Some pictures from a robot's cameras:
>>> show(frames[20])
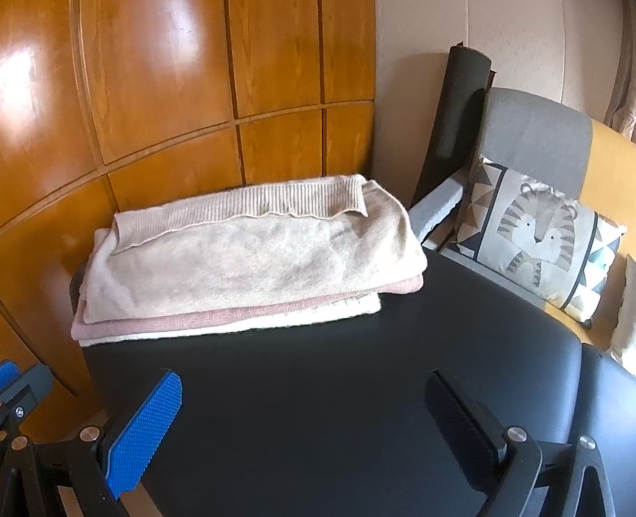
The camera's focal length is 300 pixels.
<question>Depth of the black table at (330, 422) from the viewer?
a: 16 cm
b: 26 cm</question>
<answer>b: 26 cm</answer>
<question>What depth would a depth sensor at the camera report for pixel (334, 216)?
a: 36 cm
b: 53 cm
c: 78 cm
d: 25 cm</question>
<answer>a: 36 cm</answer>
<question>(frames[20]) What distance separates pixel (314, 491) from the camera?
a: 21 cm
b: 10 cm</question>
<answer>a: 21 cm</answer>
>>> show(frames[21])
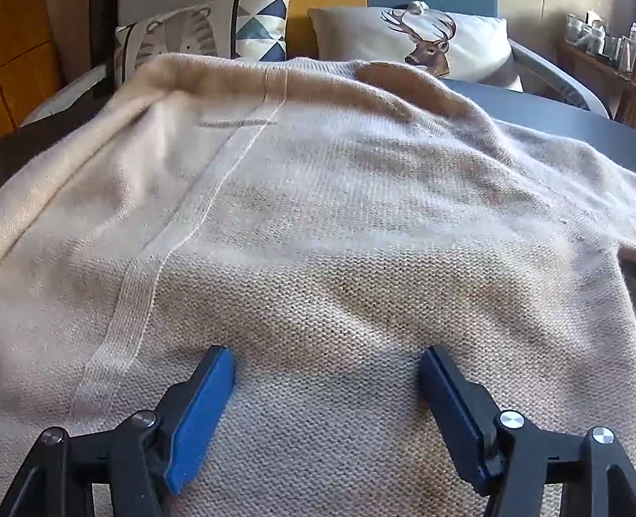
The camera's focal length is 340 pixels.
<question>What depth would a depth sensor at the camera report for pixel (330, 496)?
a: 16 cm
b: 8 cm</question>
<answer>b: 8 cm</answer>
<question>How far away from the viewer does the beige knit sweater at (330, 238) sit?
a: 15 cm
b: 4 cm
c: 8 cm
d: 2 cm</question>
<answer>a: 15 cm</answer>
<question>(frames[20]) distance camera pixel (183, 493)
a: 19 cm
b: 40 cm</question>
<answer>a: 19 cm</answer>
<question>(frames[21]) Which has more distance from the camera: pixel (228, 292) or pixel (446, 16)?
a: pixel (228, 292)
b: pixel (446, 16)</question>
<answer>b: pixel (446, 16)</answer>
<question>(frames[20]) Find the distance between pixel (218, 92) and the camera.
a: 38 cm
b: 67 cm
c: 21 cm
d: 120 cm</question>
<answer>b: 67 cm</answer>
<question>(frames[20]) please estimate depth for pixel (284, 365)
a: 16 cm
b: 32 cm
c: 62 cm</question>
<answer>b: 32 cm</answer>
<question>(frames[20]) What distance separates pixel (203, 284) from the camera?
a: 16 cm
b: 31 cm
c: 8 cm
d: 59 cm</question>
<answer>b: 31 cm</answer>
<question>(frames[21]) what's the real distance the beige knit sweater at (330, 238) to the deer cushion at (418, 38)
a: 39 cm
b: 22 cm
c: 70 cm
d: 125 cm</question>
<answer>c: 70 cm</answer>
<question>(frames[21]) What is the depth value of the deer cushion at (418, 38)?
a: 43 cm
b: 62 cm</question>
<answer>b: 62 cm</answer>
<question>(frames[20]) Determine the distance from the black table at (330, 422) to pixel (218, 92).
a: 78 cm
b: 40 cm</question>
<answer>a: 78 cm</answer>
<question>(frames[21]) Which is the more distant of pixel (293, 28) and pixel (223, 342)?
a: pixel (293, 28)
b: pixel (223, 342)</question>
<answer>a: pixel (293, 28)</answer>
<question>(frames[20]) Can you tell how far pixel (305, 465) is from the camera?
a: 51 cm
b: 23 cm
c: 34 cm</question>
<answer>b: 23 cm</answer>
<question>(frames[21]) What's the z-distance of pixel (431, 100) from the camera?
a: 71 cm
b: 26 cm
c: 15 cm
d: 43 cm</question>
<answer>b: 26 cm</answer>
